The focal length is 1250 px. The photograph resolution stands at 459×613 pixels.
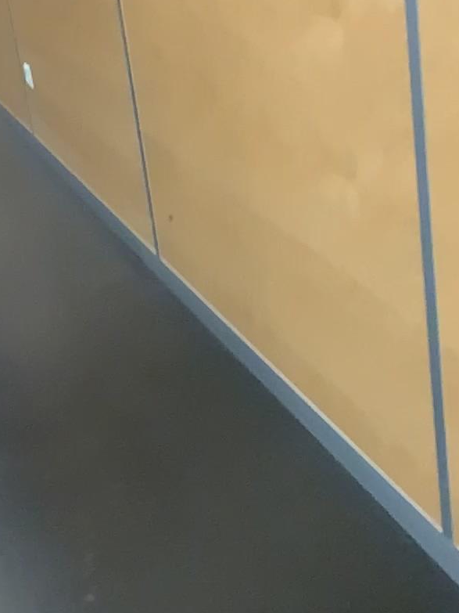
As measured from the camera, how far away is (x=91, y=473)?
2.75m

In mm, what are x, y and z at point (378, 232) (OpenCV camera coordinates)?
(262, -131, 2201)

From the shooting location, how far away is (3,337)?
3.44 metres

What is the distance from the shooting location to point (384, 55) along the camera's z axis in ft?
6.54

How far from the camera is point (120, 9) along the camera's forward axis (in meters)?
3.34

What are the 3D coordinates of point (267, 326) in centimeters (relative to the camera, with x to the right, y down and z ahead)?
(9, 4, 291)

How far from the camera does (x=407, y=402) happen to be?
7.45 ft

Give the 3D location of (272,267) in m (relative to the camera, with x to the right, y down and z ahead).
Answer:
(0.10, -0.09, 2.75)

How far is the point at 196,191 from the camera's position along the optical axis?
10.2ft

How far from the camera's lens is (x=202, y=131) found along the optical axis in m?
2.96

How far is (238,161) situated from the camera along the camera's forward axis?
2780 mm

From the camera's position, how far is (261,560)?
2383 mm
